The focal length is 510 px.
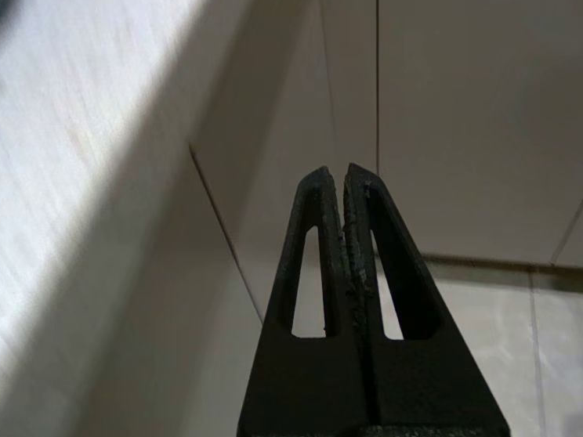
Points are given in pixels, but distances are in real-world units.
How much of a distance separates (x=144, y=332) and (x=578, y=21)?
0.568m

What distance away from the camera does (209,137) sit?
0.981 feet

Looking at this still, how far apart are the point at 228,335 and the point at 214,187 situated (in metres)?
0.120

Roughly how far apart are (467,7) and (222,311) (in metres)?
0.444

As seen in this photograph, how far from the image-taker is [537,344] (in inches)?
38.07

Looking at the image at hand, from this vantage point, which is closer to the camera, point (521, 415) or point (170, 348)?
point (170, 348)

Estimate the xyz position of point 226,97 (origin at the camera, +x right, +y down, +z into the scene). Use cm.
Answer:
(-4.2, -7.6, 31.7)

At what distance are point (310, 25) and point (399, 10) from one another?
11.7 centimetres

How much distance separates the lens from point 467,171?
0.786m

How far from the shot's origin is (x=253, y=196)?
1.321ft

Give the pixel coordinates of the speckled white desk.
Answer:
[23, 152]

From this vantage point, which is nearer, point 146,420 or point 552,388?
point 146,420

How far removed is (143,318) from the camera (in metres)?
0.246

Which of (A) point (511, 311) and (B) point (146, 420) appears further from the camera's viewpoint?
(A) point (511, 311)

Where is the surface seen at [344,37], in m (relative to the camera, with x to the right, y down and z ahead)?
(0.064, -0.225, 0.628)

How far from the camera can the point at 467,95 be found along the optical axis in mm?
669

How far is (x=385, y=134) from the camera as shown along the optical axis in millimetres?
749

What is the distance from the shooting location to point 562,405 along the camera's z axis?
0.911 metres
